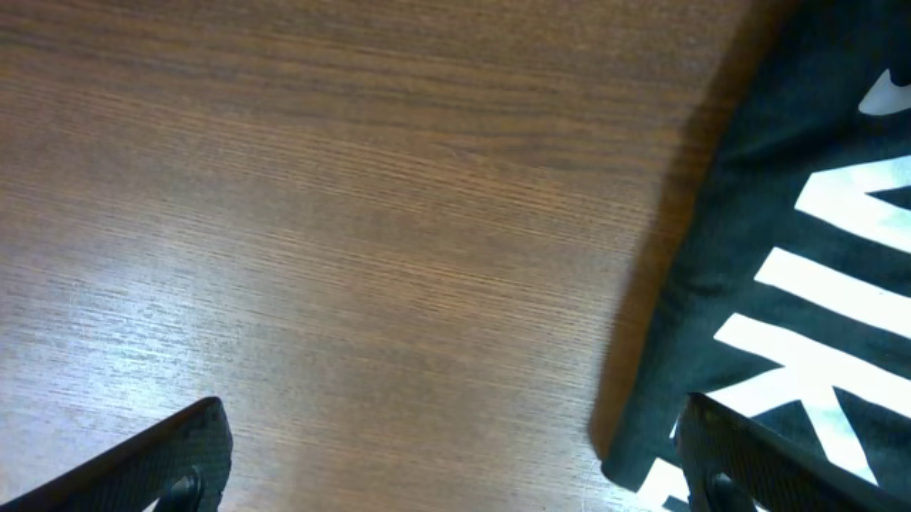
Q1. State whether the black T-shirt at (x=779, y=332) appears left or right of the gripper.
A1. Right.

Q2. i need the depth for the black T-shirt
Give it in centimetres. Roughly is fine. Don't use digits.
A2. Nineteen centimetres.

